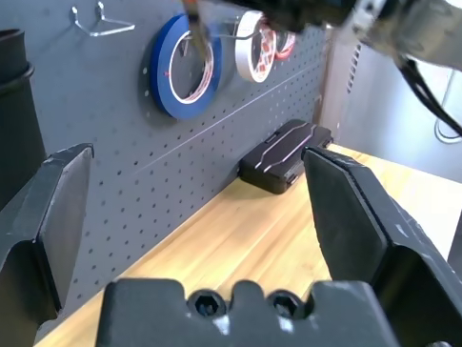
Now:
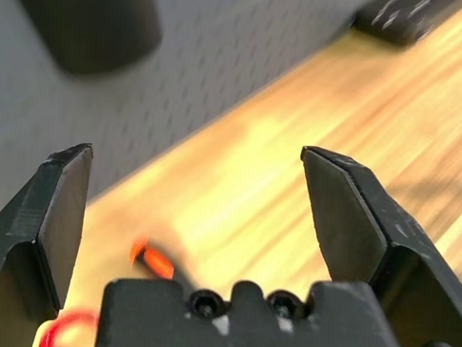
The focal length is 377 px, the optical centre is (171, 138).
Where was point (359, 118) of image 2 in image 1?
[253, 259]
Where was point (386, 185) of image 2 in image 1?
hidden
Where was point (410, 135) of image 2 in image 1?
[296, 273]
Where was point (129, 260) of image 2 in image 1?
out of view
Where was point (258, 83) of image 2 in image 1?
[161, 230]
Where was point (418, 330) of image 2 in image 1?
on the gripper
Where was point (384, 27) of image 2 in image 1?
[265, 170]
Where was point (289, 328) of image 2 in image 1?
on the gripper
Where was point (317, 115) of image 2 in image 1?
[217, 258]
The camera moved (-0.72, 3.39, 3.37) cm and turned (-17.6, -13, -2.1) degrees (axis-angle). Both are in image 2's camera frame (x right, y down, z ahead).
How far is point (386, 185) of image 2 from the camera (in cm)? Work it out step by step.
Match in image 1: hidden, so can't triangulate
Depth by eye: about 34.4 cm
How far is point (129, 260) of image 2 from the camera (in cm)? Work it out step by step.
Match in image 1: out of view, so can't triangulate
Depth by eye: about 33.1 cm
